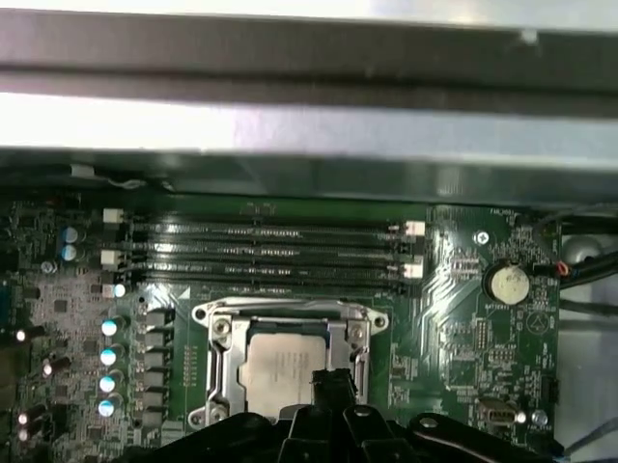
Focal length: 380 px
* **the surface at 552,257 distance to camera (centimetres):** 20.1
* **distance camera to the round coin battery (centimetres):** 19.6
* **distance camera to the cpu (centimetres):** 19.3
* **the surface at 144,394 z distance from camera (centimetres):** 19.5
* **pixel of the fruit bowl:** no fruit bowl in view
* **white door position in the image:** not in frame
